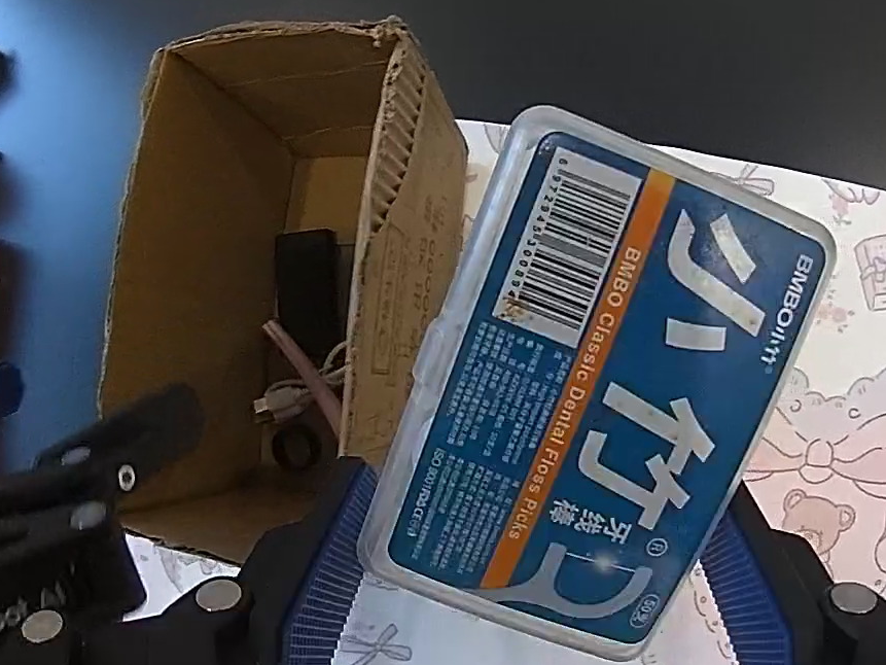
Query: Given that the box at <269, 129> won't move, must the blue label at <640, 310> go left or right to reach it? Format: JSON
Result: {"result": "left"}
Query: In comparison to the box at <269, 129>, how is the blue label at <640, 310> placed relative to the camera: closer or farther? Format: JSON
Result: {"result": "closer"}
Query: is a 1 inch opening between the fingers too small for the blue label at <640, 310>? Format: JSON
Result: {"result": true}
Query: Moving the box at <269, 129> toward the blue label at <640, 310>: up or down, as seen in the picture? Format: JSON
Result: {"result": "down"}
